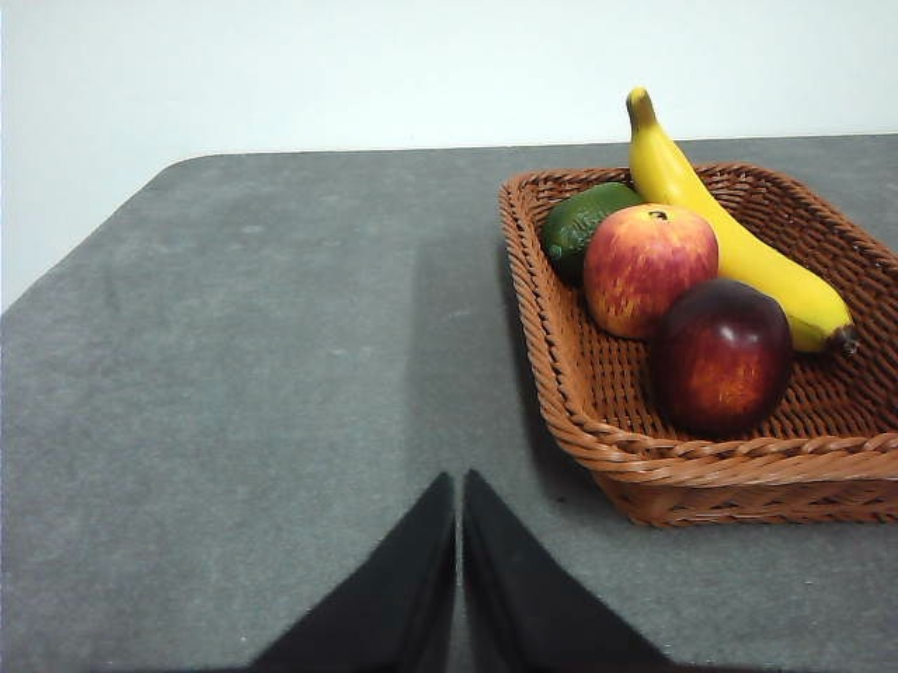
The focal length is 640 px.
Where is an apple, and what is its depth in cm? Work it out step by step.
Location: (650, 251)
Edges: (590, 311), (696, 214)
Span in pixels = √((696 − 590)² + (311 − 214)²) = 144 px
Actual span ≈ 7.5 cm
Distance from the camera = focal length × actual span / span in pixels = 640 × 7.5 / 144 = 33.3 cm
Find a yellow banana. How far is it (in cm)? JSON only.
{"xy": [821, 325], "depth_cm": 31.1}
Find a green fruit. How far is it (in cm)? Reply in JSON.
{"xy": [568, 227], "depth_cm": 38.9}
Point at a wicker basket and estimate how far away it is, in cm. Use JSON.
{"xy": [818, 461], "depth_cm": 21.5}
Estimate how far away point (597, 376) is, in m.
0.333
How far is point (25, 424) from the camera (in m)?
0.325
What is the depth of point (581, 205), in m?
0.395
